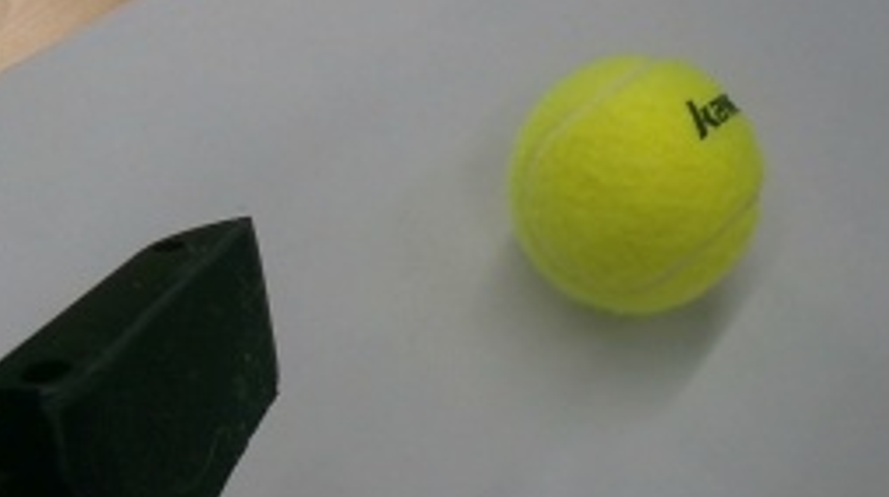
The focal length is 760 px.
Q: How far away from the viewer does the tennis ball sit? Reply in plain English.
A: The tennis ball appears at a camera distance of 17 cm.
Q: Can I get the width of the tennis ball? Reply in plain English.
A: The estimated width of the tennis ball is 6 cm.
